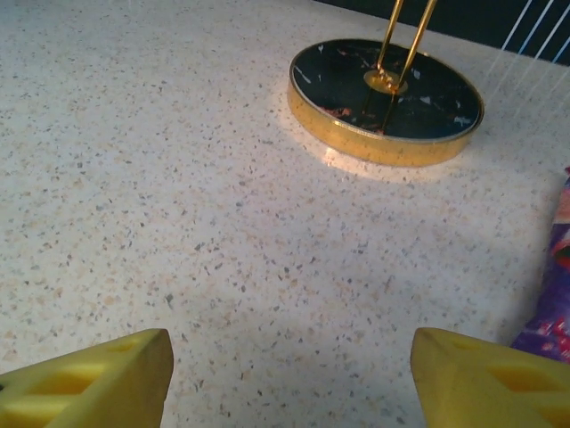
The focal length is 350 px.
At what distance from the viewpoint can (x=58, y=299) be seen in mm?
158

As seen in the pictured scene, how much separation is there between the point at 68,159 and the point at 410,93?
245mm

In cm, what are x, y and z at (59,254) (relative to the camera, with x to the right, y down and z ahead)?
(-11.3, 1.8, 17.2)

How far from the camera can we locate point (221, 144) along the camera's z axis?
238 mm

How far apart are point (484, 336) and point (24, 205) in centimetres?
24.9

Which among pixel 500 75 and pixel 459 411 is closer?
pixel 459 411

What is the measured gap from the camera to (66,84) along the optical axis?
0.266m

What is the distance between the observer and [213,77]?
11.56 inches

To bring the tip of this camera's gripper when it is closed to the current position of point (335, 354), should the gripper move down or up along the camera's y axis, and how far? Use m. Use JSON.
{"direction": "down", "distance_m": 0.026}

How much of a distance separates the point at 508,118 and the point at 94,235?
0.331m

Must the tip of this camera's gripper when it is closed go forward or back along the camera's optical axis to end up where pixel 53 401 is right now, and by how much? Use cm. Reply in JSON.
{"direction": "back", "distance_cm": 3.4}

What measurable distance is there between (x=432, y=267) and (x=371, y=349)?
6.2cm

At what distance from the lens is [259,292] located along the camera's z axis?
0.171 meters

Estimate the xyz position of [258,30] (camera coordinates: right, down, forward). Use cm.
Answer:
(-2.9, -19.4, 36.0)

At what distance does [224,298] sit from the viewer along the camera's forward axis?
0.547 feet

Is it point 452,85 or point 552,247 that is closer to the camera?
point 552,247

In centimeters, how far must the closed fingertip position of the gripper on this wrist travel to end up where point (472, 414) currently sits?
4.4

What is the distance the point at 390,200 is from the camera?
0.220 m

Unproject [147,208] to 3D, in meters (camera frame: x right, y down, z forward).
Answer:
(-0.079, -0.005, 0.197)

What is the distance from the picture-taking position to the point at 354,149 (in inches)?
9.40

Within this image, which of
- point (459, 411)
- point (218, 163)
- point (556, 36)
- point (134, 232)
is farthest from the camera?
point (556, 36)

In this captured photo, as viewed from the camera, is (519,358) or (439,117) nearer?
(519,358)

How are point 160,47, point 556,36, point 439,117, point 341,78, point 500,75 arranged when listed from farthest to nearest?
point 556,36 > point 500,75 > point 160,47 > point 341,78 > point 439,117

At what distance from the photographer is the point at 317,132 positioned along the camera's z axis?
9.77 inches

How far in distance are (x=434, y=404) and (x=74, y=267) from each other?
0.165 metres

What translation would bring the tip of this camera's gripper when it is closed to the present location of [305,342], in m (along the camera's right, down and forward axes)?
(0.007, 0.022, 0.064)

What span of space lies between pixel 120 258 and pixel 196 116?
126mm
